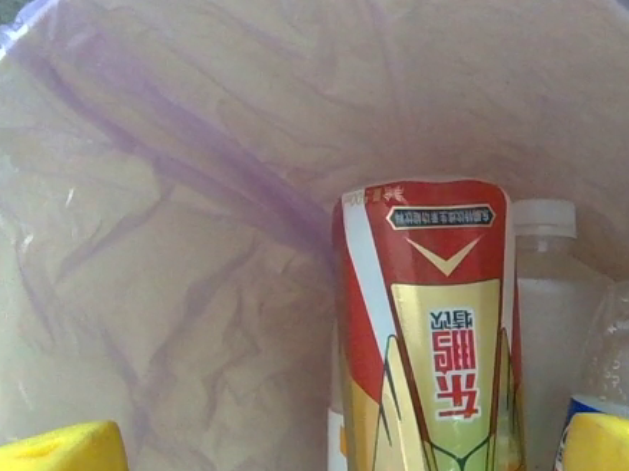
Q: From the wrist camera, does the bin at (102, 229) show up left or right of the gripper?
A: Left.
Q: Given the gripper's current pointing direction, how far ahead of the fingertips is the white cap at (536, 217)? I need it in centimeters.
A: 16.8 cm.
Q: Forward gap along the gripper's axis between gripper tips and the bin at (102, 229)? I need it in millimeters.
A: 104 mm.
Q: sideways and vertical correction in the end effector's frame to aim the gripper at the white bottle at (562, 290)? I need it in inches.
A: 3.7 in to the right, 2.0 in down.
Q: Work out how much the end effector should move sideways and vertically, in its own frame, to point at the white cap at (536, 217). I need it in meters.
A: 0.091 m to the right, 0.032 m down.
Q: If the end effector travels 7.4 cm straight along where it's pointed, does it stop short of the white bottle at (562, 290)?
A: Yes.
